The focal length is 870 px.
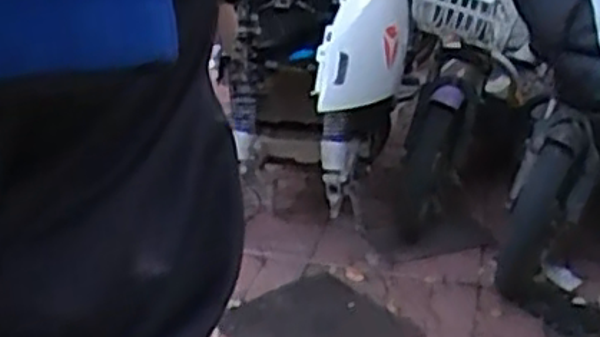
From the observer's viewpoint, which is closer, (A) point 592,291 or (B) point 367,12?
(B) point 367,12

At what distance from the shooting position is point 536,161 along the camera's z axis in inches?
68.62

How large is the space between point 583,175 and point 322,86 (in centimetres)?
56.6

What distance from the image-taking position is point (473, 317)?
1781 millimetres

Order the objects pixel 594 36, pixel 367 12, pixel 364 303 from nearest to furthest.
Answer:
1. pixel 594 36
2. pixel 367 12
3. pixel 364 303

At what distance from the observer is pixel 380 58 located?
63.44 inches

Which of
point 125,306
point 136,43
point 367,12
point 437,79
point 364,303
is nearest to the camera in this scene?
point 136,43

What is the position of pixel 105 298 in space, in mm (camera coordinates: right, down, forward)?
(-63, 42, 283)

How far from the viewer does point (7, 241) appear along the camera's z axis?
0.257m

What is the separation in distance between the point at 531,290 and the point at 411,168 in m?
0.393

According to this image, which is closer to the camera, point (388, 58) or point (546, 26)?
point (546, 26)

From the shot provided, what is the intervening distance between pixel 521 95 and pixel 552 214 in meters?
0.437

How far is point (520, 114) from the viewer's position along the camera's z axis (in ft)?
6.869

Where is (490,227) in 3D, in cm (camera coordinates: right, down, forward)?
(46.6, 14.4, 212.7)

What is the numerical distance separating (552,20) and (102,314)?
47.8 centimetres

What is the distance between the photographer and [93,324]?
28.3 centimetres

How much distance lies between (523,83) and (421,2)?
1.453 ft

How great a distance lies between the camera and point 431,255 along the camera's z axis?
1.971 meters

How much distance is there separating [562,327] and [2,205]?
5.343ft

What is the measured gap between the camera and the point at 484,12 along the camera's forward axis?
1681mm

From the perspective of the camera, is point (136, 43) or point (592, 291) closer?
point (136, 43)

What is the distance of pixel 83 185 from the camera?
0.264 m

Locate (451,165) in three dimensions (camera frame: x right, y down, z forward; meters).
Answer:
(0.348, -0.007, 1.990)
